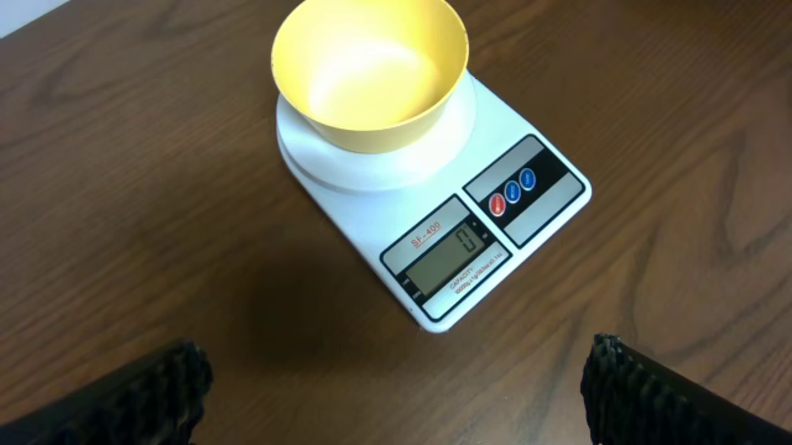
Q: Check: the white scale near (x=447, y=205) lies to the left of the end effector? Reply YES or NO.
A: NO
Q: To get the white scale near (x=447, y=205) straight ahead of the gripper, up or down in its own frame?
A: down
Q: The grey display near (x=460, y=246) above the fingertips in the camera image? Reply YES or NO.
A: YES
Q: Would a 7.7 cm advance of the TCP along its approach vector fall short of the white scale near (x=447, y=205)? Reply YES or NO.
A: YES
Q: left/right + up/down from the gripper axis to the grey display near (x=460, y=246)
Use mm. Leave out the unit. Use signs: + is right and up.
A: (40, -55)
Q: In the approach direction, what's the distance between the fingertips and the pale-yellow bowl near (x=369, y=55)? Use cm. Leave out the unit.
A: 24.3
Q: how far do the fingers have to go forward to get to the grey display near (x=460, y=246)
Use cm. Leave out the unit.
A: 15.5
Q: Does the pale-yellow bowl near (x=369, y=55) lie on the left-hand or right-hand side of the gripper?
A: left
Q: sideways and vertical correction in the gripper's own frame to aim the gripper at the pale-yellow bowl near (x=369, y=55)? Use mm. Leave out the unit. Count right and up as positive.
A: (-22, 54)
